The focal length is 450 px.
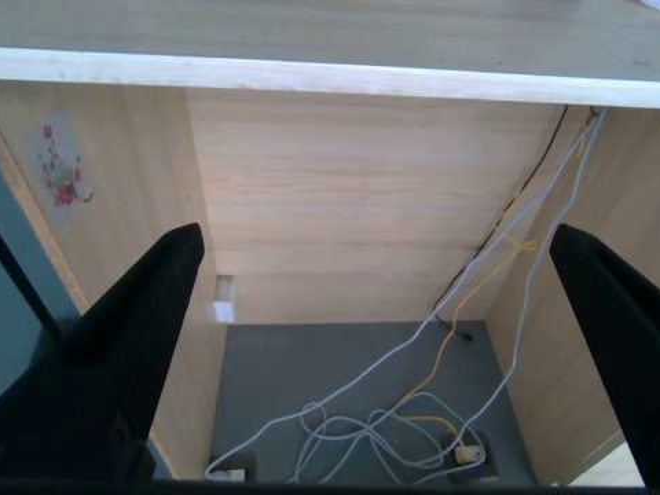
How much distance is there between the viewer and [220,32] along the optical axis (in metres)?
0.285

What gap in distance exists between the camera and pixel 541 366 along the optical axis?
3.264 ft

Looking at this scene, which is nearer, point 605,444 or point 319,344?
point 605,444

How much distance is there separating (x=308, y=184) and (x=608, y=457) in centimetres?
74.7

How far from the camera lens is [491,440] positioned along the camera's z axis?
106.7 centimetres

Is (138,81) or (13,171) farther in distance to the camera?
(13,171)

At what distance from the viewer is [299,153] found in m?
0.863

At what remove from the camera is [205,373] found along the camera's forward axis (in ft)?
3.134

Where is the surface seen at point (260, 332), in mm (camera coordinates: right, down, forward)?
(-175, 225, 1211)

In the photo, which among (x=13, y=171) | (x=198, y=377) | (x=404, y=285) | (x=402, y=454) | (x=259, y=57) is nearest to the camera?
(x=259, y=57)

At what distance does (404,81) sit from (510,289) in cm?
96.3

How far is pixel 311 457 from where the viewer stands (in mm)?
1023

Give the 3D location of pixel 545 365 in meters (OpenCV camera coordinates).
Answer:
(0.472, 0.259, 0.983)

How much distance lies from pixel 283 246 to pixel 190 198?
272mm

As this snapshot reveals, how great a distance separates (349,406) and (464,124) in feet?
2.249

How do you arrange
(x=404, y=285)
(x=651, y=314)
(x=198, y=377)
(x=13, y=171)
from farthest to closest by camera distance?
(x=404, y=285), (x=198, y=377), (x=13, y=171), (x=651, y=314)

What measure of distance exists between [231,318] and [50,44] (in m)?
0.837

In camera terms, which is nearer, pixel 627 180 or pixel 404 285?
pixel 627 180

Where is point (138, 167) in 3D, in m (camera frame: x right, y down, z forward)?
(-0.222, -0.092, 0.553)

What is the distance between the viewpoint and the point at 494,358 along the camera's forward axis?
46.95 inches

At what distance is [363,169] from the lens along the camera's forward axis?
0.899 meters

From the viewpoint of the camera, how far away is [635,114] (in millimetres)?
742

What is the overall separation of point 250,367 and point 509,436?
64.3 centimetres
